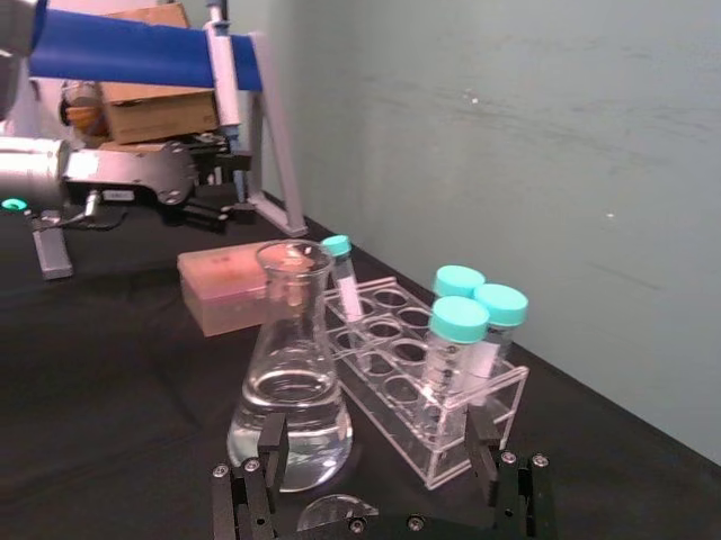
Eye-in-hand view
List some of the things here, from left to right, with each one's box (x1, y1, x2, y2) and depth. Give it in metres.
- blue roll: [29, 10, 261, 91]; 0.459 m
- cardboard box: [100, 3, 217, 144]; 1.711 m
- glass erlenmeyer flask: [228, 240, 353, 492]; 0.265 m
- tube with teal cap: [322, 235, 364, 324]; 0.354 m
- clear plastic tube rack: [326, 278, 528, 489]; 0.406 m
- tube with teal cap: [421, 296, 489, 403]; 0.257 m
- tube with teal cap: [433, 264, 486, 298]; 0.304 m
- tube with teal cap: [468, 284, 528, 384]; 0.277 m

